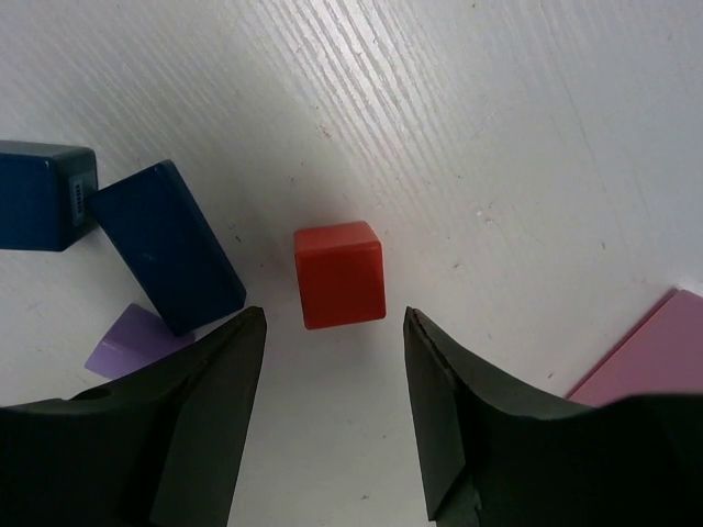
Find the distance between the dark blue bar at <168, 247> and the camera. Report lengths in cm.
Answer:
approximately 15.2cm
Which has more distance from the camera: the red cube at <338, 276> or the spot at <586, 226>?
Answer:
the spot at <586, 226>
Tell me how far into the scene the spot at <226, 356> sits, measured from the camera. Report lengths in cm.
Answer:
approximately 10.6cm
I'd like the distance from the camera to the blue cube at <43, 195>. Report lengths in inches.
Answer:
approximately 5.0in
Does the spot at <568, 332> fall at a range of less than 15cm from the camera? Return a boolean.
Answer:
false
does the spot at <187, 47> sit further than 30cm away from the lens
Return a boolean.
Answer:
false
